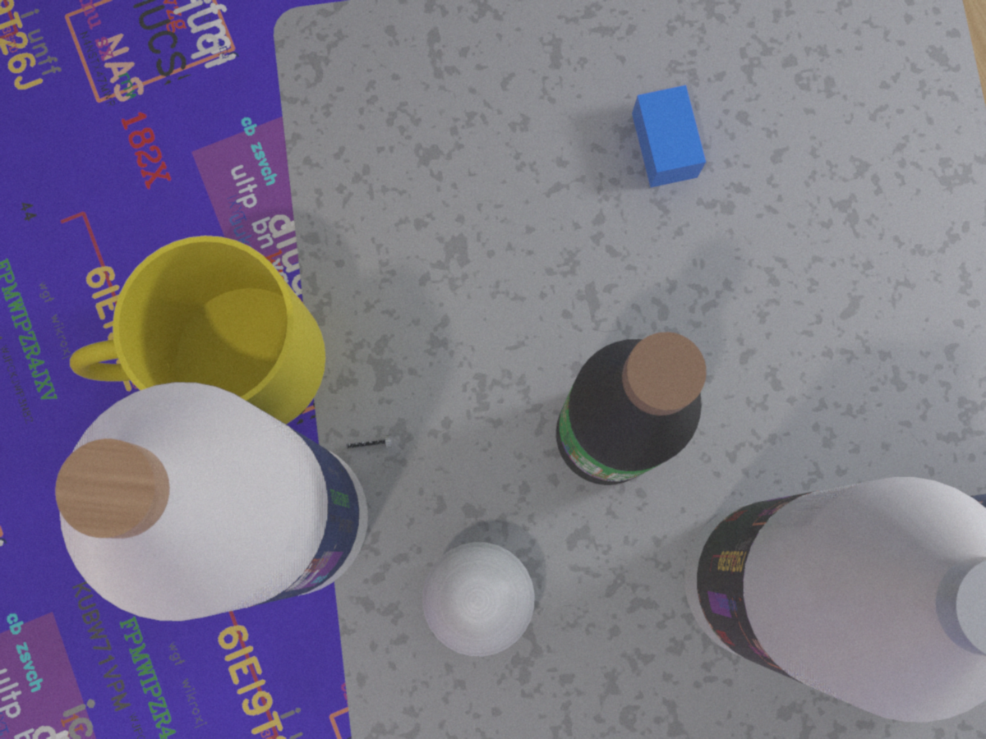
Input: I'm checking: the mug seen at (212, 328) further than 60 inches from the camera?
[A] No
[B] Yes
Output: [A]
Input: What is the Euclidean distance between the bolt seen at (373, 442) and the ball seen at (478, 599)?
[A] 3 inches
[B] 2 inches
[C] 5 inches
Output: [C]
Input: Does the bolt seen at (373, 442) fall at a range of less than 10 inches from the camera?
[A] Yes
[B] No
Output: [B]
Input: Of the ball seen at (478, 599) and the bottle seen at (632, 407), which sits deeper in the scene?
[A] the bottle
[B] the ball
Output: [B]
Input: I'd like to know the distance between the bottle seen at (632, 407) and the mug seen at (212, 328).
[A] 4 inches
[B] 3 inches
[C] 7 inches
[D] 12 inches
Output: [D]
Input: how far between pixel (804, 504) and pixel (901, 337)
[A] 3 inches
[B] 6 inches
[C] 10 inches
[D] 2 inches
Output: [C]
